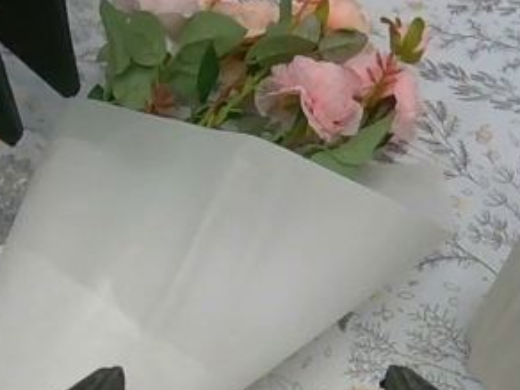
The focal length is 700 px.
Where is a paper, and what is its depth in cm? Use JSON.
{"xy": [180, 255], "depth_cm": 38.4}
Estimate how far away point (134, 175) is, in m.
0.398
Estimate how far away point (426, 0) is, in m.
0.601
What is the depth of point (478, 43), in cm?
57.5
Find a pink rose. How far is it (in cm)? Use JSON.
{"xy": [307, 82], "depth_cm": 46.4}
